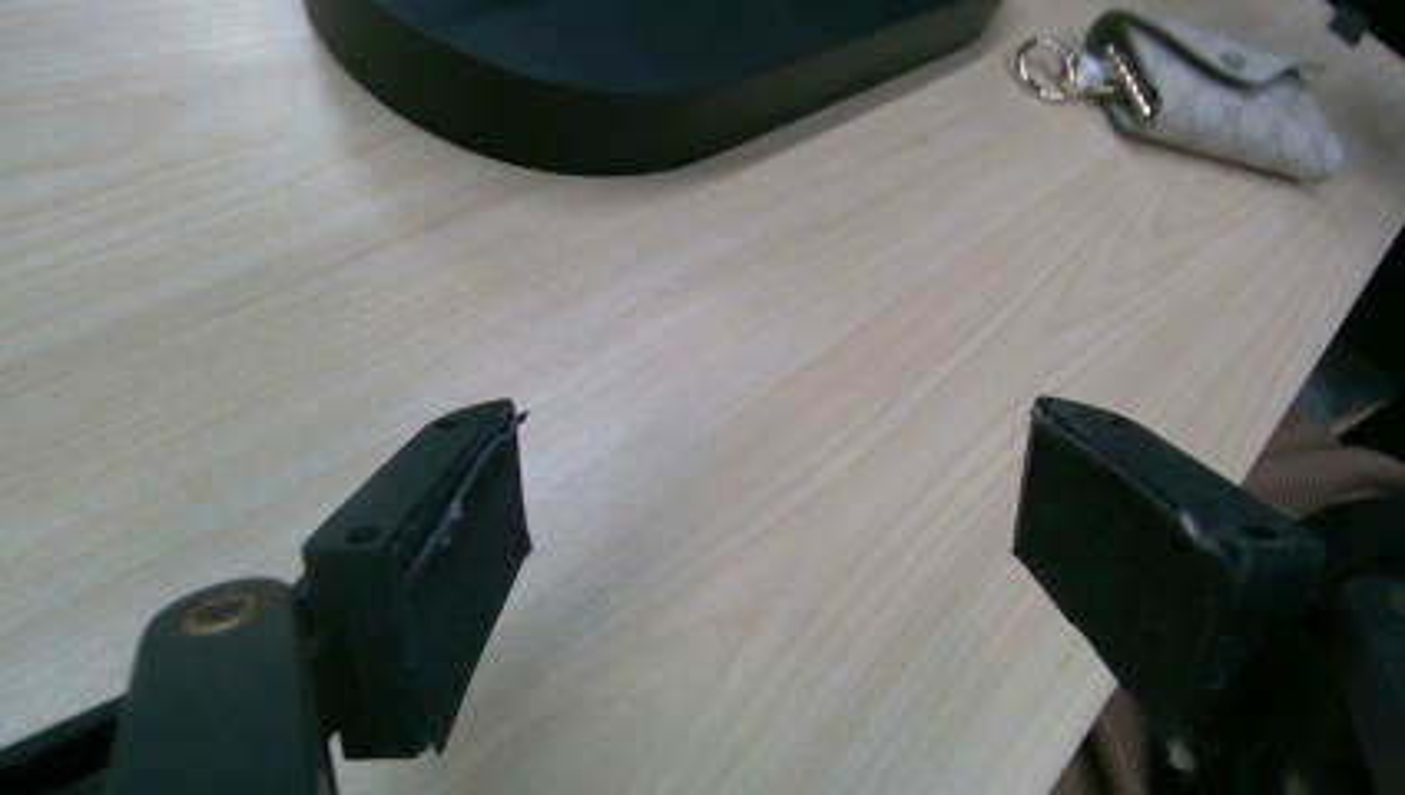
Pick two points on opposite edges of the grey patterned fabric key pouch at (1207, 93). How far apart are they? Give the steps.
Physical size ~ 13.4 cm
Edge pixels: (1025, 43), (1325, 126)
Size in the image = sqrt((1325 - 1025)**2 + (126 - 43)**2) = 311 px
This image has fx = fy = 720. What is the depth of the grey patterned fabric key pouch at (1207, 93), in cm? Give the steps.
Distance = focal length * physical size / size in the image = 720 * 13.4 / 311 = 31.0 cm
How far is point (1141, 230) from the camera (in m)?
0.267
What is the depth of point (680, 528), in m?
0.160
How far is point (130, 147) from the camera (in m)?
0.165
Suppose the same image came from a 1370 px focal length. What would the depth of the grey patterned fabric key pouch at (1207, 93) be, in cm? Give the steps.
Distance = focal length * physical size / size in the image = 1370 * 13.4 / 311 = 59.0 cm
